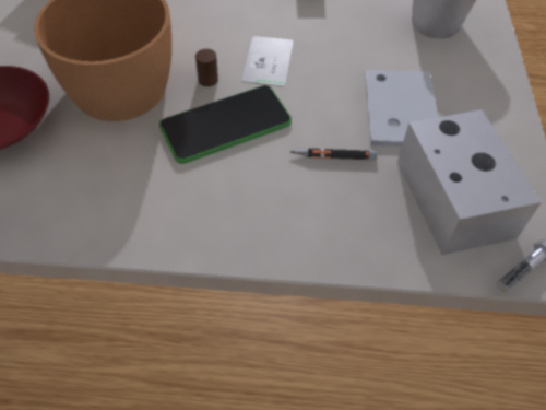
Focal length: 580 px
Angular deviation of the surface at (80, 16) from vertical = 6 degrees
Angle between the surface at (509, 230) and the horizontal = 90 degrees
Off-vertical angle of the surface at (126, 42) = 15 degrees
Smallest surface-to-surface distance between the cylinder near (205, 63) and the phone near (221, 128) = 3 centimetres
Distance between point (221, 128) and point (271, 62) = 13 centimetres
